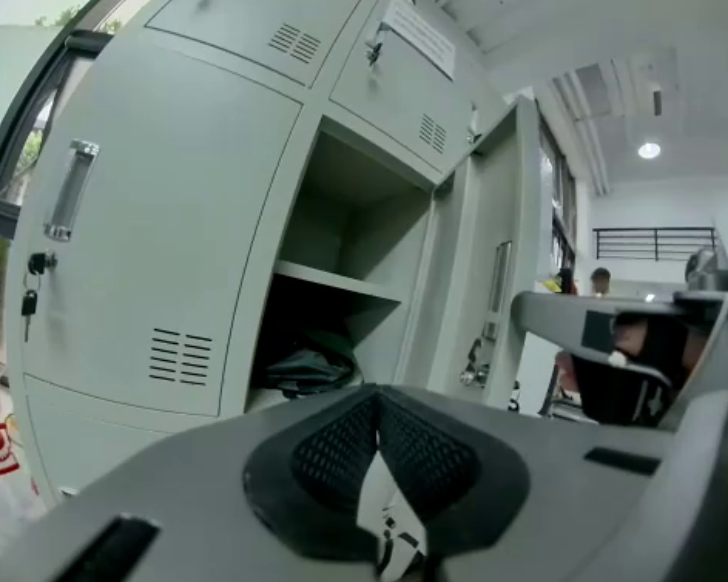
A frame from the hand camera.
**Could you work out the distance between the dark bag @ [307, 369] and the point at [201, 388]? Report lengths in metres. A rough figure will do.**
approximately 0.18 m

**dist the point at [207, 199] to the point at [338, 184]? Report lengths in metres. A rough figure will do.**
approximately 0.39 m

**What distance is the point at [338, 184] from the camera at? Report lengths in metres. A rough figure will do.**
approximately 0.55 m

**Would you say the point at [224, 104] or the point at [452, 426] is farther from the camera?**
the point at [224, 104]

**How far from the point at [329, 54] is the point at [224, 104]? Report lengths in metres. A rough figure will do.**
approximately 0.20 m

